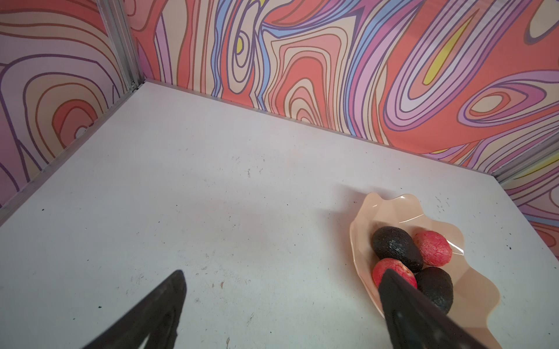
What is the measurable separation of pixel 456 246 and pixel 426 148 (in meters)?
0.374

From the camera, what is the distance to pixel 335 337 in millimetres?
280

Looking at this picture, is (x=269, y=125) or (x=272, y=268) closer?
(x=272, y=268)

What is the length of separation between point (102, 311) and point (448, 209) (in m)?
0.703

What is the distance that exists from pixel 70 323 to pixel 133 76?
512mm

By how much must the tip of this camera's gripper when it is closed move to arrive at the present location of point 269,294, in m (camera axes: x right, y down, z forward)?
(-0.017, 0.120, 0.197)

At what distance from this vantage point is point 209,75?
0.524m

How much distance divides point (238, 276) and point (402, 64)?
0.566 meters

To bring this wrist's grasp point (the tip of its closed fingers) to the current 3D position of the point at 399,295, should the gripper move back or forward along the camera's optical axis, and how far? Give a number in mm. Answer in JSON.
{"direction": "back", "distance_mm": 18}

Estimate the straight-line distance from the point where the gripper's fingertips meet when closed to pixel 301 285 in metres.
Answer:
0.247

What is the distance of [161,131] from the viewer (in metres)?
0.421

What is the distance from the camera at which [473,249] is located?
17.58 inches

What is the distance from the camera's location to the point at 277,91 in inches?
21.45

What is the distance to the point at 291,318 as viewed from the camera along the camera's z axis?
0.280 meters

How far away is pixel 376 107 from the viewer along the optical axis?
55.8 centimetres

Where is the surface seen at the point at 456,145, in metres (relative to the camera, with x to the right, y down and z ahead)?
(0.563, -0.077, 0.628)

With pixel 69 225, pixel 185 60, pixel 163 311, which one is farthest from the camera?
pixel 185 60

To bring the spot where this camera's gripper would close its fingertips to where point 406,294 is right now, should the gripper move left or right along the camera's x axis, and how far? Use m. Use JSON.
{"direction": "right", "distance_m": 0.048}

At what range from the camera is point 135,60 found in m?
0.500

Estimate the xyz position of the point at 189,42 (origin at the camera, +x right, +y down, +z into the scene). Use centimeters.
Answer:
(-22.3, -29.3, 47.5)

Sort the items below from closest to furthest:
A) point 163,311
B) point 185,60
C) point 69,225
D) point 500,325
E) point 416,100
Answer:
point 163,311 < point 69,225 < point 500,325 < point 185,60 < point 416,100

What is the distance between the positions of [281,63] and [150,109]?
33.0cm

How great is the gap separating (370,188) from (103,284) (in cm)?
51.1

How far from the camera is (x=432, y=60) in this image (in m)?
0.469

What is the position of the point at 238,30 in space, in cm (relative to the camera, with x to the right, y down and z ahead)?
(-10.0, -30.4, 45.2)

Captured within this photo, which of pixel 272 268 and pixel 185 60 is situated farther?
pixel 185 60

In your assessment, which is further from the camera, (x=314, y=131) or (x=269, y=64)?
(x=314, y=131)
